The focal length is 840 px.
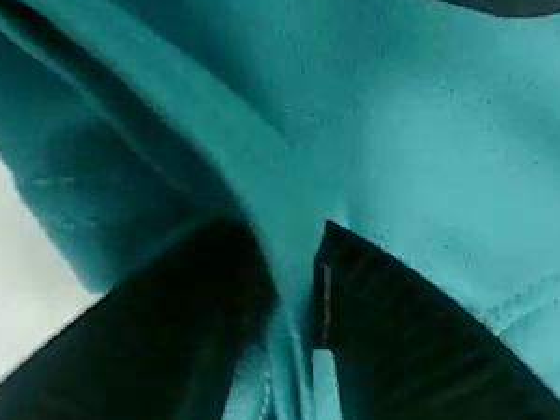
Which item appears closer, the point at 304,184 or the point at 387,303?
the point at 387,303

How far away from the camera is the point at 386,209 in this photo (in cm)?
14.7

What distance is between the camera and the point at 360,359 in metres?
0.105

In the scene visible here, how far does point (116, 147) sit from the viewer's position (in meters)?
0.149

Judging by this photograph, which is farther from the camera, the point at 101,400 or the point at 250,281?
the point at 250,281

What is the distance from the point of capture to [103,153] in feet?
0.491

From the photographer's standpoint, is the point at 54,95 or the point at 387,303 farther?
the point at 54,95

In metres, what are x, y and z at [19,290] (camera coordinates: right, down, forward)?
(-0.054, 0.017, 0.182)

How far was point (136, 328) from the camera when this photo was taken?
108 mm

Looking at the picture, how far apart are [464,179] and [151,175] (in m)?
0.055

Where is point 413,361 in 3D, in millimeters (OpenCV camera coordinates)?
(16, 18, 102)

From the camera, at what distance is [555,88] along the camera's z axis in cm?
13.6

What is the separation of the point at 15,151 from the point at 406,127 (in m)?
0.069

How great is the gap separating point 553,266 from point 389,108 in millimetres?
44

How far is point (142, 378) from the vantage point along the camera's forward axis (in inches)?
3.90

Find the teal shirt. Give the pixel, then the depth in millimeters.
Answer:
(371, 47), 136 millimeters

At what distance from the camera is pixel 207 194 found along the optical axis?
14.6cm
